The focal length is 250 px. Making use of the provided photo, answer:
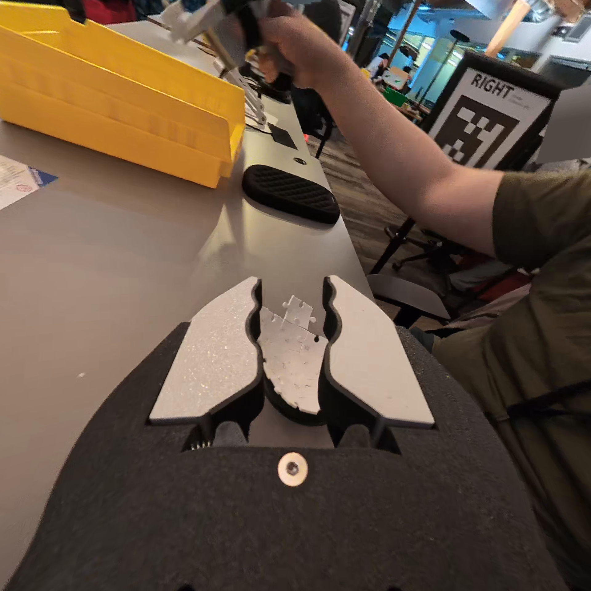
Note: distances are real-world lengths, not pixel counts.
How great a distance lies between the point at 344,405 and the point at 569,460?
34.6cm

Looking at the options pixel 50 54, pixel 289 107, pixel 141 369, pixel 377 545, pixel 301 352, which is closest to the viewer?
pixel 377 545

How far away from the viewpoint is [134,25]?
1.07 meters

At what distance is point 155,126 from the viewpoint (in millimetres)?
315

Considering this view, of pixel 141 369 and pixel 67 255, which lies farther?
pixel 67 255

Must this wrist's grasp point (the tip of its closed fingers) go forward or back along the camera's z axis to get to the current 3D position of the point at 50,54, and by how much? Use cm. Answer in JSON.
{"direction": "forward", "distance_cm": 11.8}

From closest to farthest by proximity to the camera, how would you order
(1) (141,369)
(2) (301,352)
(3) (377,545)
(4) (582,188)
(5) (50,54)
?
(3) (377,545), (1) (141,369), (2) (301,352), (5) (50,54), (4) (582,188)

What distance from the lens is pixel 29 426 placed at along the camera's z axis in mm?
144

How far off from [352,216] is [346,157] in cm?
174.9

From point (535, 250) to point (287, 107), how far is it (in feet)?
3.87

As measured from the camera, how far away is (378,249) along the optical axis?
2030 mm

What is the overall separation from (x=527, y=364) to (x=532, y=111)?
54.9 cm

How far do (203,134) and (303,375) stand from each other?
326 mm

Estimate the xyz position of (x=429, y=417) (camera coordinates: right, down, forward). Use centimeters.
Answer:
(3.4, 3.1, 6.3)

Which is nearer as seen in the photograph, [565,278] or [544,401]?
[544,401]

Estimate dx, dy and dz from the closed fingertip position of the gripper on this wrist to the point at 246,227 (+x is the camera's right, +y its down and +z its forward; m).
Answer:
(-0.069, -0.088, 0.210)

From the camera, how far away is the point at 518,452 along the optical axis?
287 mm

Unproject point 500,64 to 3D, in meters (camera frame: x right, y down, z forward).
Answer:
(0.436, -0.492, 0.529)

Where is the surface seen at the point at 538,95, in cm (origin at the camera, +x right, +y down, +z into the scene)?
(49.1, -40.5, 50.1)

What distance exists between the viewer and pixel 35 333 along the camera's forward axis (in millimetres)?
176

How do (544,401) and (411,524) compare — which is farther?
(544,401)

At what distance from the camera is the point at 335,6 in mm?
1422

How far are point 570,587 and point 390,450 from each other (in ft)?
1.62

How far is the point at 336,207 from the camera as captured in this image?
0.47 m

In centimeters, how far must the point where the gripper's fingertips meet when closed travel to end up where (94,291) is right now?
18.3

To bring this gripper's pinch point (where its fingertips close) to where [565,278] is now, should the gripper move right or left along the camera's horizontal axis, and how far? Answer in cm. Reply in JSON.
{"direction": "right", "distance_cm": 33.9}

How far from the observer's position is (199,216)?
33.2cm
